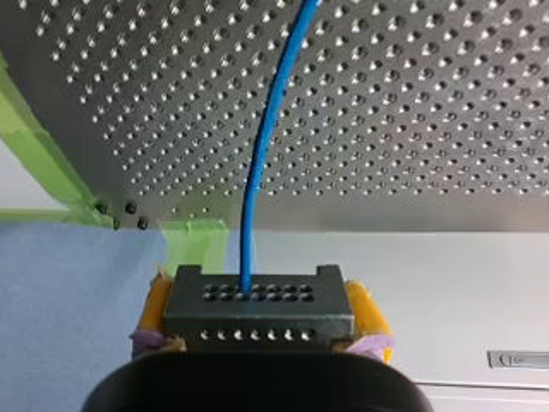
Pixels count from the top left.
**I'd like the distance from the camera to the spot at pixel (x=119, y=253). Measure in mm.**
~691 millimeters

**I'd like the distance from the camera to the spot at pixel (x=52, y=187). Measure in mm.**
~471 millimeters

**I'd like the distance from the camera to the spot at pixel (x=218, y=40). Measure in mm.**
~312 millimeters

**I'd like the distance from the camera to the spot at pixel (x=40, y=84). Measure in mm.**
~355 millimeters

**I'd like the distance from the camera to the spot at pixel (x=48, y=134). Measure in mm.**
~402 millimeters

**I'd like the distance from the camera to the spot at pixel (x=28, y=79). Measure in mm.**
~351 millimeters

